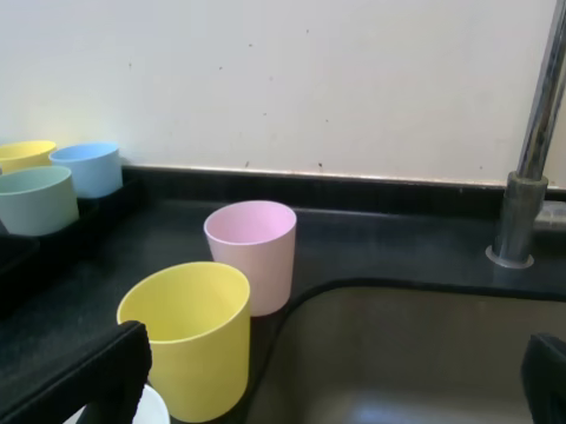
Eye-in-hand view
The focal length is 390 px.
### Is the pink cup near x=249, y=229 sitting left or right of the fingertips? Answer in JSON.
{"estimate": "left"}

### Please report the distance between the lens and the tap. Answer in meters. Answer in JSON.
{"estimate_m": 0.371}

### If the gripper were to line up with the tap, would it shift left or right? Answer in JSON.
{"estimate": "right"}

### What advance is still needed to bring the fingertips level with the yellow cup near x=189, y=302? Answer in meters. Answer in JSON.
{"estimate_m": 0.130}

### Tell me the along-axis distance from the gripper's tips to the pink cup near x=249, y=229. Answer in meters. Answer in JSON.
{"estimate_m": 0.222}

